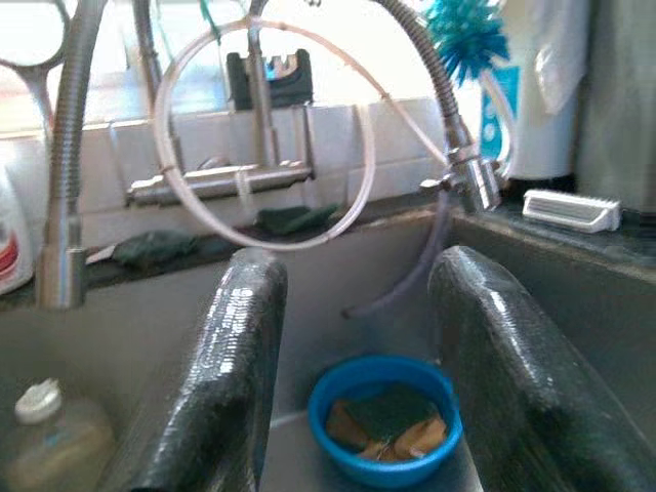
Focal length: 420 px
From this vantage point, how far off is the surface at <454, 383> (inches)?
It's about 3.4 inches away.
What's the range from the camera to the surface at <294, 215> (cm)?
The depth is 44.8 centimeters.
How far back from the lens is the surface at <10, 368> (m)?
The camera is 0.343 meters from the surface at <10, 368>.
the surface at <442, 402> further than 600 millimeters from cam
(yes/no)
No.
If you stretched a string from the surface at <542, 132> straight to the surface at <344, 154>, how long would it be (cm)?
Roughly 21.4 centimeters.
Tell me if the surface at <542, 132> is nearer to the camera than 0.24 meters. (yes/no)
No.
